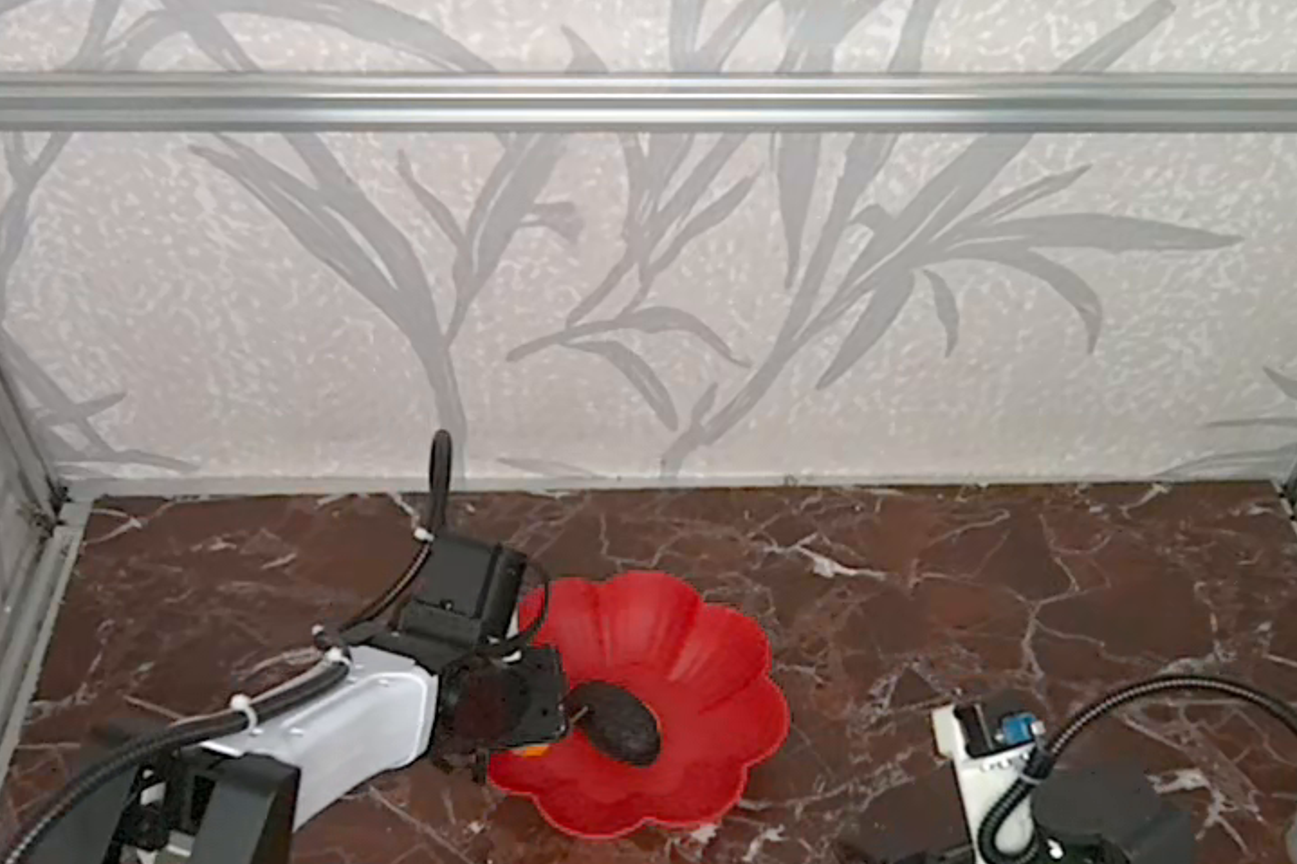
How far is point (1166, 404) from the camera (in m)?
1.222
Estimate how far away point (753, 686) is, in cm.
105.6
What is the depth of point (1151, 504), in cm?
123.9
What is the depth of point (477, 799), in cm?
102.4
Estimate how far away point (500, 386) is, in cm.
119.3
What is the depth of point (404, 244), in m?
1.079
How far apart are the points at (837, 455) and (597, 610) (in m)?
0.314
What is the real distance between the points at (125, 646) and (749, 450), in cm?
58.6
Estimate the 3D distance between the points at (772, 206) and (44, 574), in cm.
72.6
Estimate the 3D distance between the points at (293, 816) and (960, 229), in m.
0.772
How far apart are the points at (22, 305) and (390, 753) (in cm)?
64.5
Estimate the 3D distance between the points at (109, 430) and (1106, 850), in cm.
96.7
